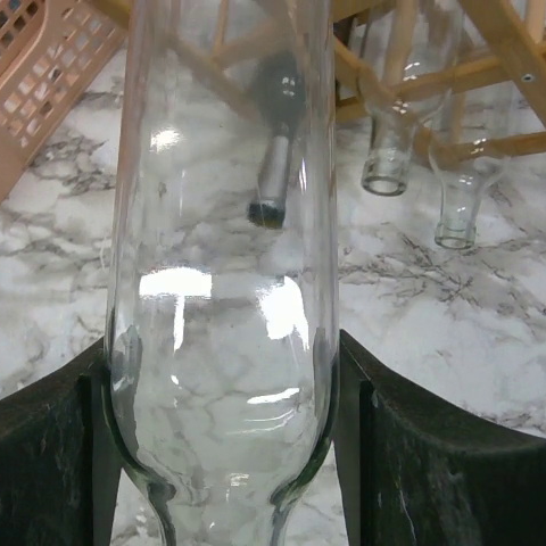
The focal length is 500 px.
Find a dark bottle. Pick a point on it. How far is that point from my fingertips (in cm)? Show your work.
Where the fingertips would meet: at (232, 339), depth ≈ 14.9 cm
Dark bottle: at (278, 97), depth ≈ 11.8 cm
Ahead = object depth − fingertip depth = 11.8 − 14.9 = -3.1 cm
Right of the fingertips ≈ 1.2 cm
Down from the fingertips ≈ -6.2 cm
Distance = √(ahead² + right² + down²) = √((-3.1)² + 1.2² + (-6.2)²) = 7.0 cm
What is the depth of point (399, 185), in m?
0.327
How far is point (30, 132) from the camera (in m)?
0.458
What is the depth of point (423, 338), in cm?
44.2
